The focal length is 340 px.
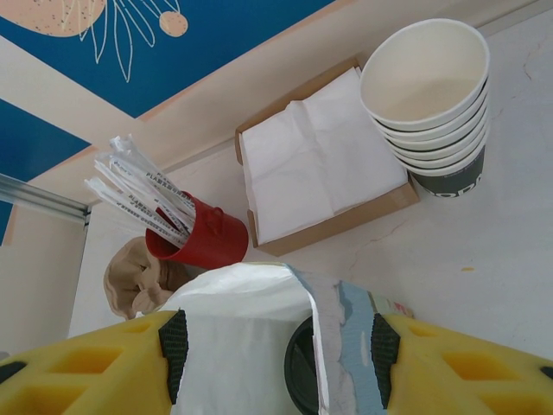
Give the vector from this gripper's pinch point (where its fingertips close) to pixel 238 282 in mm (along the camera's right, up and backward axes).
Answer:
(-25, -15, -128)

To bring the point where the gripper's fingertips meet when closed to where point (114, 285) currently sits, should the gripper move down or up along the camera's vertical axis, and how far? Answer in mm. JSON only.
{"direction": "down", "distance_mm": 84}

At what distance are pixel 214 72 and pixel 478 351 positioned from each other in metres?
0.503

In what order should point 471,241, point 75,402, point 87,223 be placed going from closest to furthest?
point 75,402
point 471,241
point 87,223

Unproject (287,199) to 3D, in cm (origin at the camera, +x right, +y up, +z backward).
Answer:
(1.7, 1.1, -45.1)

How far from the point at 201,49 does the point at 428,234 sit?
1.234 ft

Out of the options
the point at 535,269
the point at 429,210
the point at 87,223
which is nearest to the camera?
the point at 535,269

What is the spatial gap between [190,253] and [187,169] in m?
0.263

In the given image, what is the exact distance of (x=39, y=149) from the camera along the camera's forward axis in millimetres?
643

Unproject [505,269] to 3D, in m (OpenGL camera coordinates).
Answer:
(0.228, -0.061, -0.333)

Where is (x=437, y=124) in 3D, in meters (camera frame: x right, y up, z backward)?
(0.115, 0.058, -0.237)

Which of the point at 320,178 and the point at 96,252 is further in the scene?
the point at 96,252

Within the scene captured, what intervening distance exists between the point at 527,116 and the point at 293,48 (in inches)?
11.65

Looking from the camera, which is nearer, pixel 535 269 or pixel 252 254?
pixel 535 269

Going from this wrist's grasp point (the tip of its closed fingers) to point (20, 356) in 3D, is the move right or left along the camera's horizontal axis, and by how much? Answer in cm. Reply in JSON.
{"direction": "left", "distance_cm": 5.1}

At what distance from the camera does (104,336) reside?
0.243 ft

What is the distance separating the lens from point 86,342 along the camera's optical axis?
71 millimetres

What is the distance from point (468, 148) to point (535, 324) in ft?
0.586

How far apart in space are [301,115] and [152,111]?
0.257 m

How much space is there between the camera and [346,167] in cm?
41.9

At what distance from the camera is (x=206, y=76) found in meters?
0.504

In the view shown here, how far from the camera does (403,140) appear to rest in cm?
26.5

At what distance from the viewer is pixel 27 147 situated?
0.635 metres

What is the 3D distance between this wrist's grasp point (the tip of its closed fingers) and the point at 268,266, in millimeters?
108

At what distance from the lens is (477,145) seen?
28.3cm

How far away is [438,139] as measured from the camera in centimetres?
25.3

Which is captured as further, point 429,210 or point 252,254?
point 252,254
